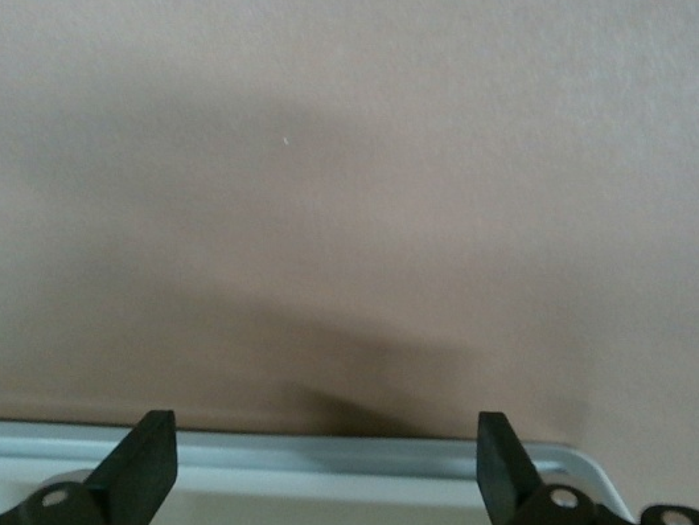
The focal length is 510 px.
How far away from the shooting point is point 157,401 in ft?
0.690

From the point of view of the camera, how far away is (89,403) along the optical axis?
215 millimetres

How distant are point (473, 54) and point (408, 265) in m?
0.072

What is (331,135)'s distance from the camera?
170mm

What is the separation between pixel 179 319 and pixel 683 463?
0.200 metres

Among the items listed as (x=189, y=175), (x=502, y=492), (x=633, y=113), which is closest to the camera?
(x=502, y=492)

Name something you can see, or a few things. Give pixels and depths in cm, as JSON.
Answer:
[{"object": "drawer", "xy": [369, 482], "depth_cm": 19.1}]

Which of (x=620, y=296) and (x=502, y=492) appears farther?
(x=620, y=296)

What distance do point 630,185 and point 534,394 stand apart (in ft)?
0.271

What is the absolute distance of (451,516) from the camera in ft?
0.639

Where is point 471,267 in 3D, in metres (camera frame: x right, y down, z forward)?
(0.042, 0.002, 0.178)

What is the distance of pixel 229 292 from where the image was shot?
0.192 meters

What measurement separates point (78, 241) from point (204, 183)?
5.6 centimetres

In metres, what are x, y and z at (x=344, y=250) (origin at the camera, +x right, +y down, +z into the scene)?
(-0.002, -0.004, 0.181)

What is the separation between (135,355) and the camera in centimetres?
20.5

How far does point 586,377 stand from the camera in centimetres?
18.6

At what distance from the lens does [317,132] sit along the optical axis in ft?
0.557

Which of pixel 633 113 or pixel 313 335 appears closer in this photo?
pixel 633 113
